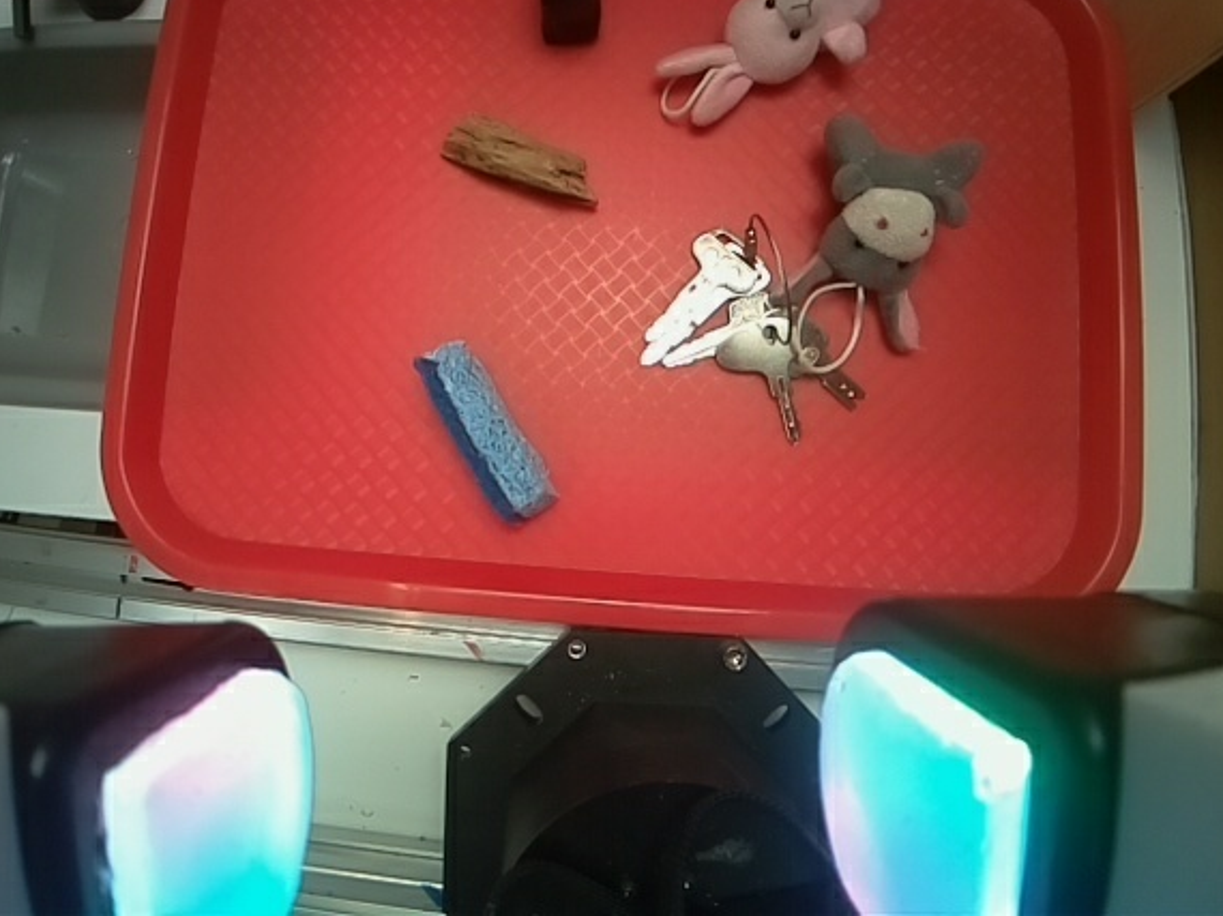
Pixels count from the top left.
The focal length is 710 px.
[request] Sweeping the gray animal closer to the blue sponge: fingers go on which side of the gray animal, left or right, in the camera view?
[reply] right
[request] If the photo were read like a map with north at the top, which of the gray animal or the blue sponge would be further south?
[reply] the blue sponge
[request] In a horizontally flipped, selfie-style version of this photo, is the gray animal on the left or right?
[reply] left
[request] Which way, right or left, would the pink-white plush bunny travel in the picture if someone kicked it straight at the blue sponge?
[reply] left
